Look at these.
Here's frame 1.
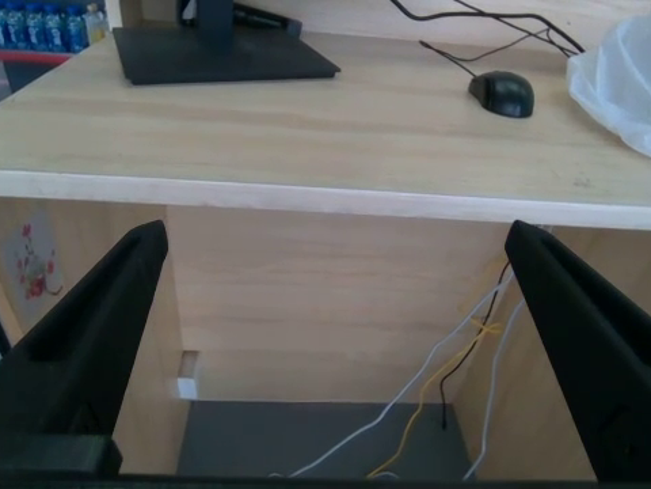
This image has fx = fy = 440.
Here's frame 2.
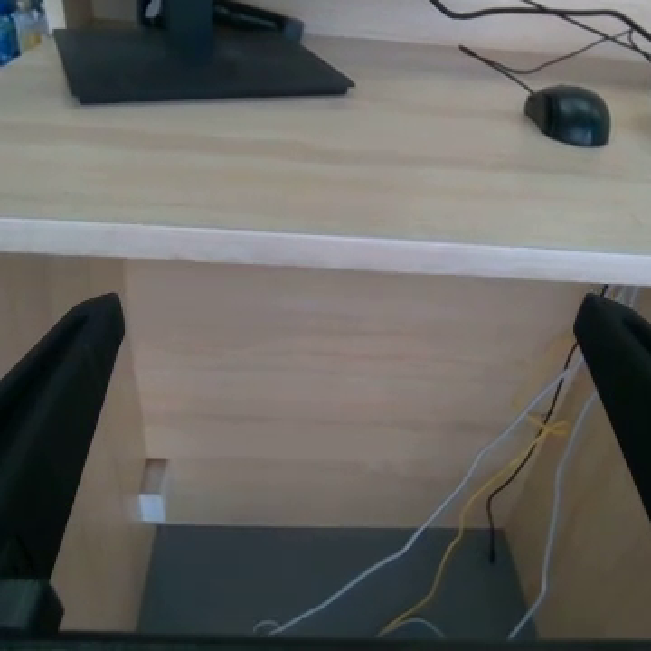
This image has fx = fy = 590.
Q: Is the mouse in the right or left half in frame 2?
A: right
